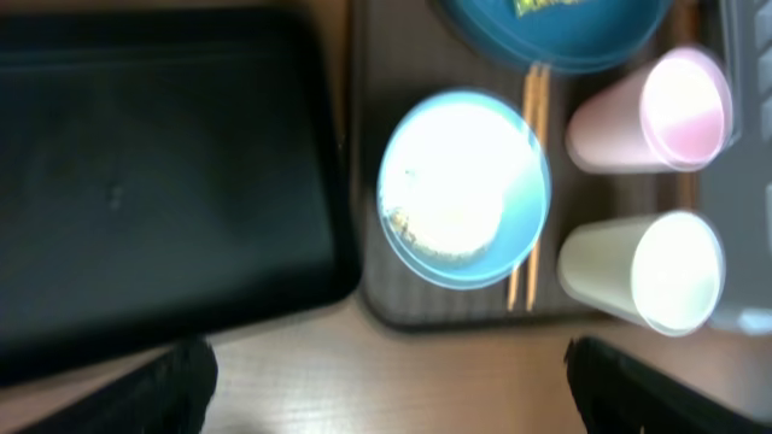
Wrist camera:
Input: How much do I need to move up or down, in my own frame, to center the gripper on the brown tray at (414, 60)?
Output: up by 49 mm
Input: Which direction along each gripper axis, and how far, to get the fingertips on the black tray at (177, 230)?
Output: left by 133 mm / down by 43 mm / forward by 146 mm
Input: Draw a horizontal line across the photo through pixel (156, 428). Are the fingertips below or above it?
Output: above
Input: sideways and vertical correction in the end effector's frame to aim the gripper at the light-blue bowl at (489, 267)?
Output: right by 70 mm / down by 78 mm
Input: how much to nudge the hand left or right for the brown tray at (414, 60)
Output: right by 19 mm
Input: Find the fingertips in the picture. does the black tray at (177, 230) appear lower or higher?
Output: higher
